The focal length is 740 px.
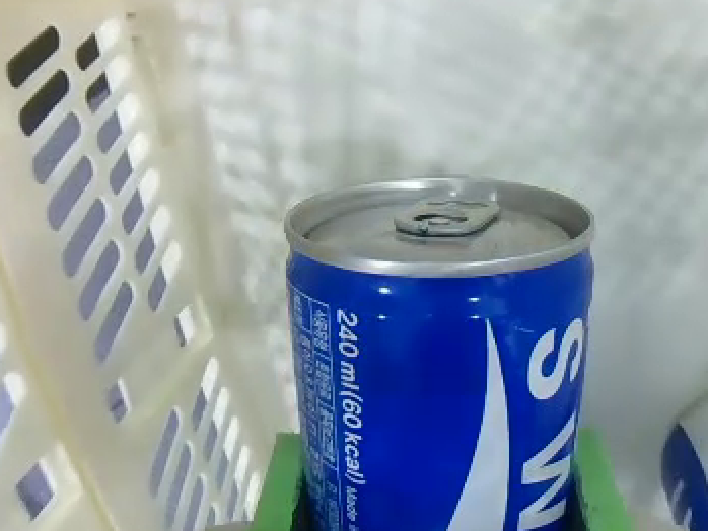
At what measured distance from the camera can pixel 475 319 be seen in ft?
0.335

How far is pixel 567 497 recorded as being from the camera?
120 mm

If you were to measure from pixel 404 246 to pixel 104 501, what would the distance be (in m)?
0.100

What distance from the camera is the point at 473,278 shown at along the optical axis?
101 mm

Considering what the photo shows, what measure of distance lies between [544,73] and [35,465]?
15.9 centimetres

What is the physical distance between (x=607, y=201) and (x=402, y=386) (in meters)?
0.118

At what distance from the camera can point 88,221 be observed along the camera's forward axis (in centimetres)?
17.2

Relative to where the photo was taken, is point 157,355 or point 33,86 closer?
point 33,86

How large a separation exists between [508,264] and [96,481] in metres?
0.110

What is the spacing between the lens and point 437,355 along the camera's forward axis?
0.341 ft

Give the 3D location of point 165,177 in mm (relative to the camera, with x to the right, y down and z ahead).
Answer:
(-56, -26, 212)

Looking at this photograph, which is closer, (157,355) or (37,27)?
(37,27)

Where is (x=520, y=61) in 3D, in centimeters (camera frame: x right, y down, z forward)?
(4.5, -5.5, 19.1)

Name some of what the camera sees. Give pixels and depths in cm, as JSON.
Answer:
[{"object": "slim blue silver-topped can", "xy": [441, 450], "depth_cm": 10.8}]

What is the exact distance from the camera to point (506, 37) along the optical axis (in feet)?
0.621

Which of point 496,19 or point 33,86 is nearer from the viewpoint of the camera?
point 33,86

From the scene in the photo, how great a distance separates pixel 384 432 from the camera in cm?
10.9

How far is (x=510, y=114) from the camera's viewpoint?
197 mm
